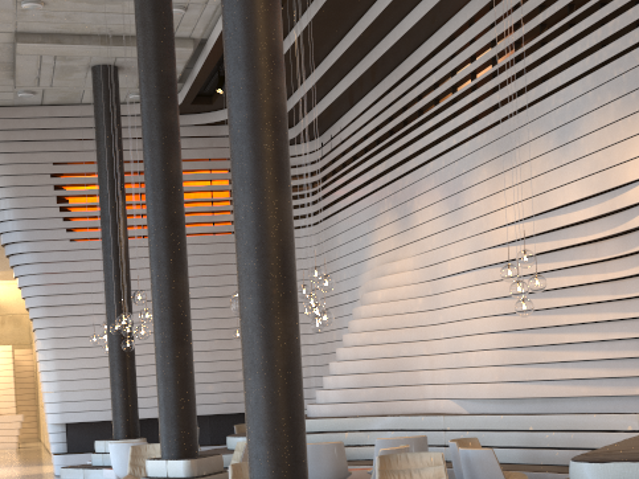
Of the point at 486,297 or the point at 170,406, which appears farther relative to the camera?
the point at 486,297

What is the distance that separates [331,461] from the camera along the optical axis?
11.7m

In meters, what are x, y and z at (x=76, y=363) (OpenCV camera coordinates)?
(-4.09, 2.10, 19.77)

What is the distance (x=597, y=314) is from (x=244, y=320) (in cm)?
482

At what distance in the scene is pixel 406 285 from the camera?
1475cm

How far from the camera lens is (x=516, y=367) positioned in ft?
40.0

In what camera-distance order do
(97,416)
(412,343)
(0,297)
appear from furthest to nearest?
(0,297) → (97,416) → (412,343)

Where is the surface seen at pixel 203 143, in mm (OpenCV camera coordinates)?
(-1949, -1585, 20141)

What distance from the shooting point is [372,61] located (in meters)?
15.3

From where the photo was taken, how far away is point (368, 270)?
16.6 metres

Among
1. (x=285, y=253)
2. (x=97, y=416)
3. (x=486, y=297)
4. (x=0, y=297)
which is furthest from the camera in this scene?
(x=0, y=297)

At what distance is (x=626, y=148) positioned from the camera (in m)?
9.67

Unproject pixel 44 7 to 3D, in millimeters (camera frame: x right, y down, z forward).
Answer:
(-3351, -2801, 14921)

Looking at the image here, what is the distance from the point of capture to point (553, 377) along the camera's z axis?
1169cm

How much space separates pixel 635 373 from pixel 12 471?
14261mm

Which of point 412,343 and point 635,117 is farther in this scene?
point 412,343

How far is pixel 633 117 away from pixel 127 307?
29.8ft

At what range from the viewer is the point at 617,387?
1102 centimetres

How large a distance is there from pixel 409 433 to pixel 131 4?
6288mm

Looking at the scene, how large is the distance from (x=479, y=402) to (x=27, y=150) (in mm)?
9991

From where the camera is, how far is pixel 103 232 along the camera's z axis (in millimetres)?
16821

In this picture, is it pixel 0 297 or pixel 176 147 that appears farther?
pixel 0 297

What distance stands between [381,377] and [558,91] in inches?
197
